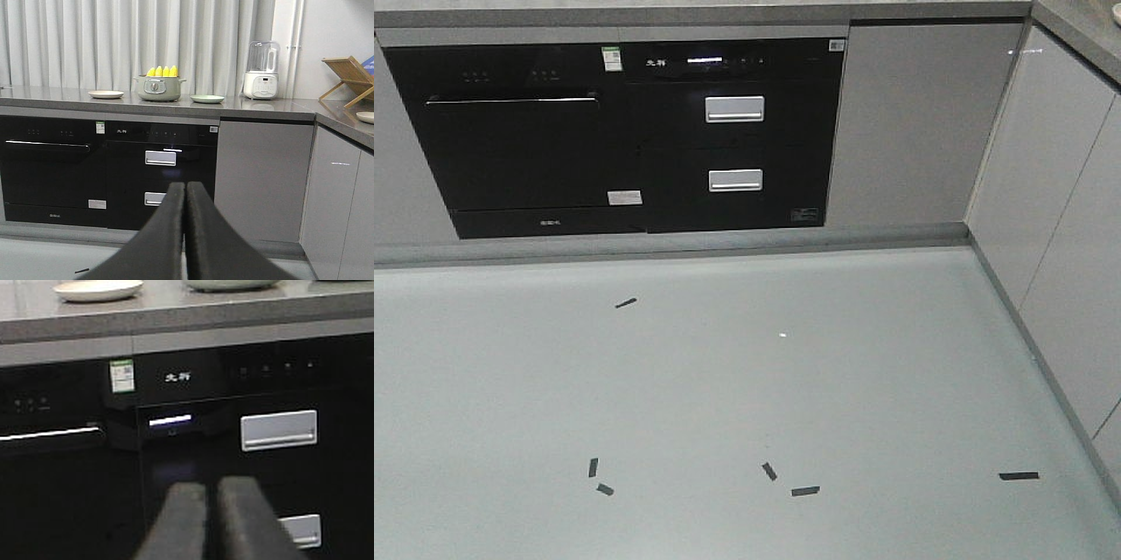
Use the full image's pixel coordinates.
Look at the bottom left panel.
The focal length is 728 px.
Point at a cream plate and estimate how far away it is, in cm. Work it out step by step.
Location: (97, 291)
Endpoints: (55, 291), (139, 291)
Span in pixels = 139 - 55 = 84 px
True span: about 18.4 cm
Depth = focal length * true span / span in pixels = 728 * 18.4 / 84 = 159.5 cm
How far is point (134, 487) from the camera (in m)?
1.489
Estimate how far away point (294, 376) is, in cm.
149.3
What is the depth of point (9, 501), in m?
1.451
